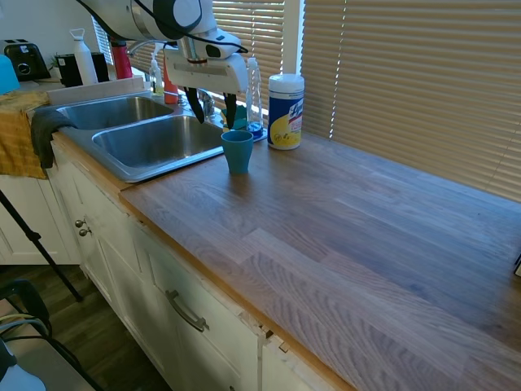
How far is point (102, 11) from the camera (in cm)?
54.7
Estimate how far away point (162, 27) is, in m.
0.53
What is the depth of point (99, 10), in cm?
54.4
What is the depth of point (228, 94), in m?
0.71
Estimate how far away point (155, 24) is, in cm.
52.8
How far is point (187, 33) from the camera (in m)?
0.56
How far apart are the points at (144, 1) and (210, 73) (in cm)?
19.6
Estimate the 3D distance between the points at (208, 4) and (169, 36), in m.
0.12
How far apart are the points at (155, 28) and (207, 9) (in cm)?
12.7
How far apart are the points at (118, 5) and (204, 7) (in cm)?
15.1
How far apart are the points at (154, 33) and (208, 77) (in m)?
0.17
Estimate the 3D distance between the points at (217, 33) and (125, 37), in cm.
17.6
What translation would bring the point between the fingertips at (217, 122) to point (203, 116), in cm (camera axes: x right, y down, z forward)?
-3.8, -1.6, 0.8
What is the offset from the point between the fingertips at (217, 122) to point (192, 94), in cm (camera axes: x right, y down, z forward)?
-5.5, -5.9, -3.8
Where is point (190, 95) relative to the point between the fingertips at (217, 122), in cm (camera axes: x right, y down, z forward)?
-6.2, -5.7, -3.1
